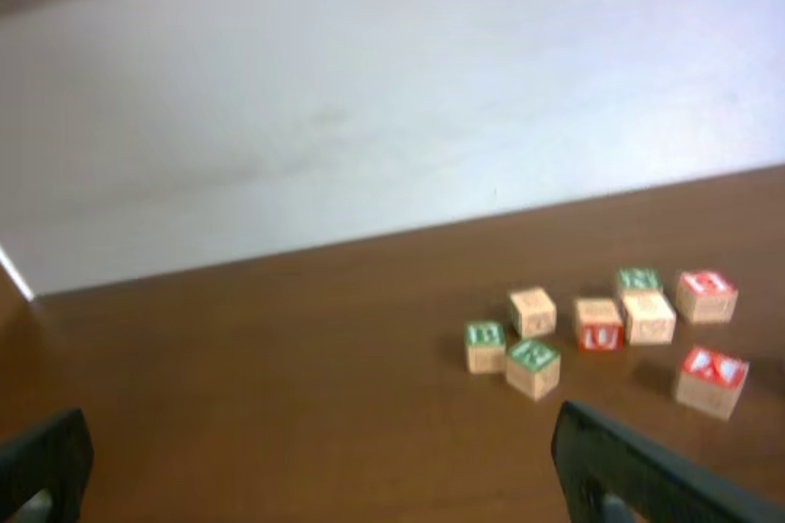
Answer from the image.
> side-to-side offset of the block near column 713, row 372 from fingertips
Right by 271 mm
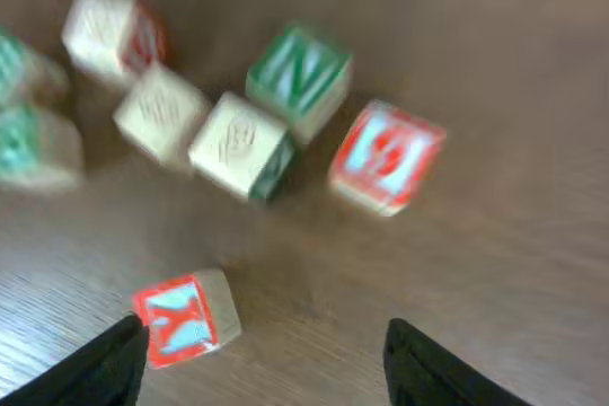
> side-to-side offset of the block near column 393, row 142 from fingertips
Right by 50 mm
